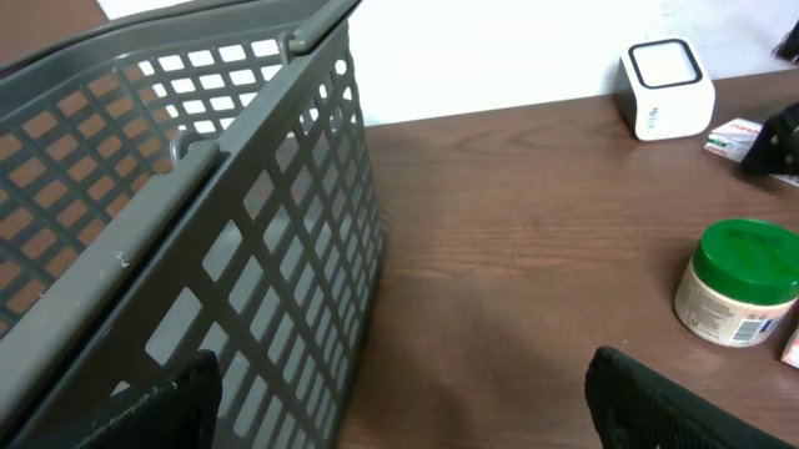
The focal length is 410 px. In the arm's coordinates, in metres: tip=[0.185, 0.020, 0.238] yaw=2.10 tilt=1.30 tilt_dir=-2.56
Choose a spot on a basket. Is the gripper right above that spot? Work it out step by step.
Basket: at (226, 267)
Spot straight below the gripper: below the picture
Offset right in the picture ≈ -0.075 m
Offset up in the picture ≈ 0.062 m
Picture right, in the arm's axes = (cos(yaw), sin(yaw)) = (cos(2.10), sin(2.10)) = (-0.505, 0.863)
Picture up, in the arm's axes = (-sin(yaw), cos(yaw)) = (-0.863, -0.505)
Move = offset right × picture right + offset up × picture up = -0.075 × (-0.505, 0.863) + 0.062 × (-0.863, -0.505) = (-0.016, -0.096) m
Goal = tip + move = (0.185, 0.020) + (-0.016, -0.096) = (0.169, -0.076) m
Distance to move = √((-0.016)² + (-0.096)²) = 0.097 m
Lined up (within 0.02 m)? 0.097 ≥ 0.02, so no
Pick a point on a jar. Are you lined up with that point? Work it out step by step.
Jar: at (739, 286)
Spot straight below the gripper: below the picture
Offset right in the picture ≈ 0.209 m
Offset up in the picture ≈ 0.131 m
Picture right, in the arm's axes = (cos(yaw), sin(yaw)) = (cos(2.10), sin(2.10)) = (-0.505, 0.863)
Picture up, in the arm's axes = (-sin(yaw), cos(yaw)) = (-0.863, -0.505)
Move = offset right × picture right + offset up × picture up = 0.209 × (-0.505, 0.863) + 0.131 × (-0.863, -0.505) = (-0.219, 0.114) m
Goal = tip + move = (0.185, 0.020) + (-0.219, 0.114) = (-0.034, 0.134) m
Distance to move = √((-0.219)² + 0.114²) = 0.247 m
Lined up (within 0.02 m)? 0.247 ≥ 0.02, so no
